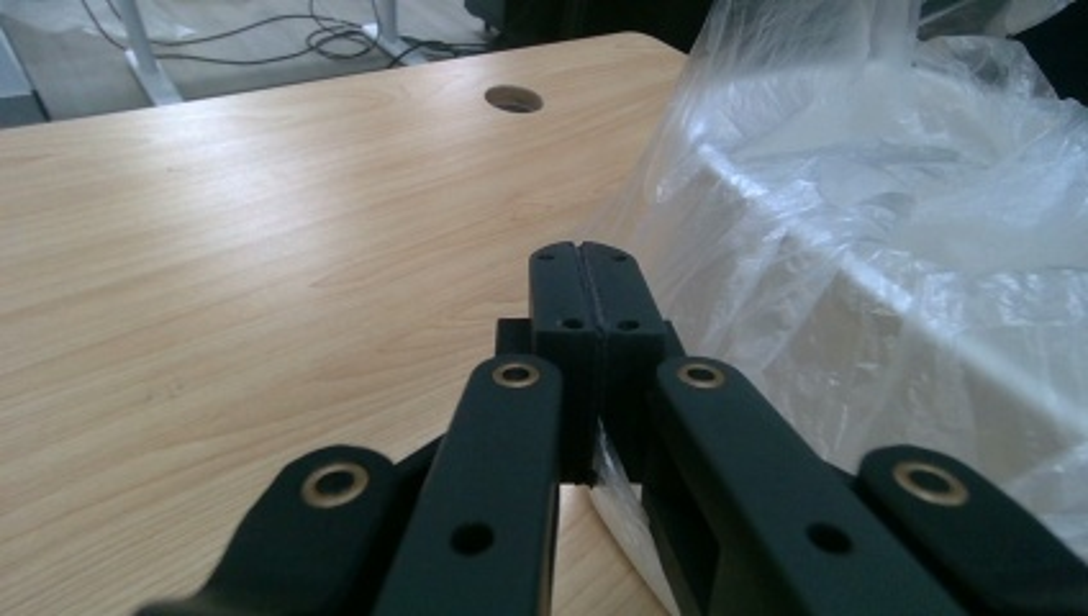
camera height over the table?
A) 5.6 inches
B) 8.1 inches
B
